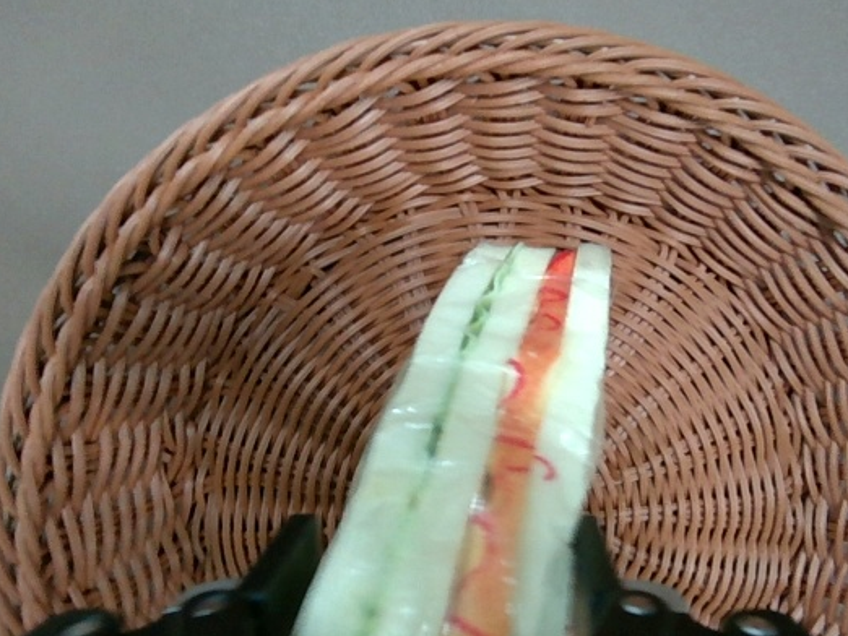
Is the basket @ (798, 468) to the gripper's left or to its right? Right
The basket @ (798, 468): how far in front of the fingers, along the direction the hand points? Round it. 6 cm
